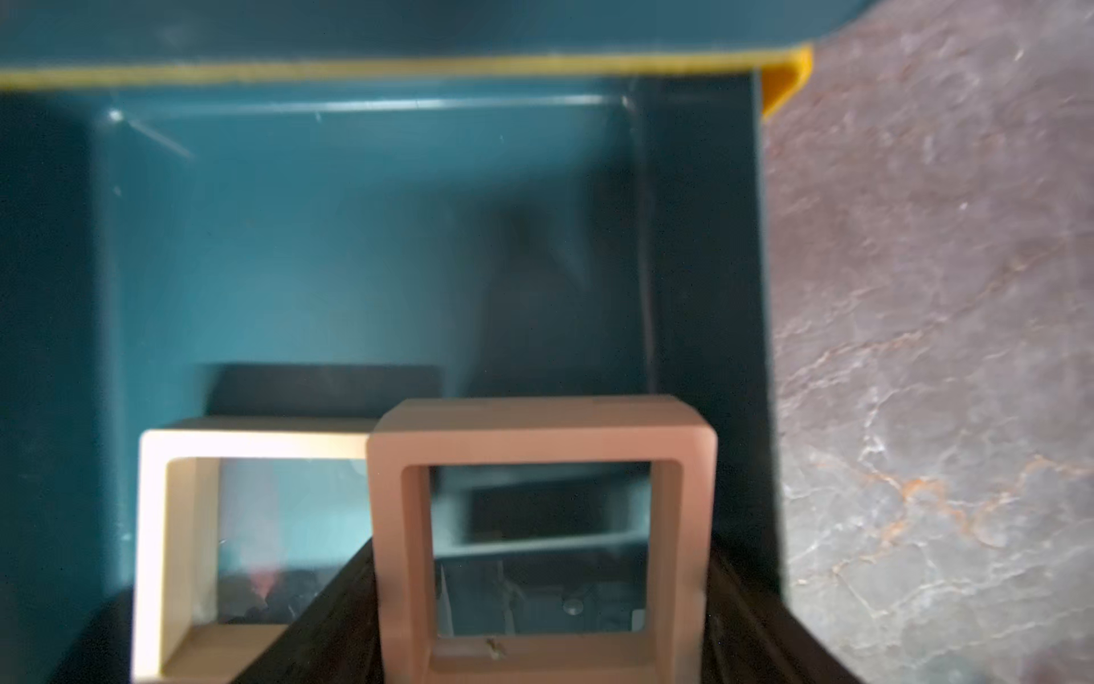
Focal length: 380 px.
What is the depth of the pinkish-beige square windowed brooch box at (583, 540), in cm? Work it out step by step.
True span ≈ 6.8 cm
Opposite edges: (373, 540), (709, 540)
Span in pixels = 709 - 373 = 336 px
Distance from the camera = focal length * true span / span in pixels = 380 * 6.8 / 336 = 7.7 cm
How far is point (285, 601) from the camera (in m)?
0.126
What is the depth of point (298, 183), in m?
0.128
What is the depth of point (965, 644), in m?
0.139
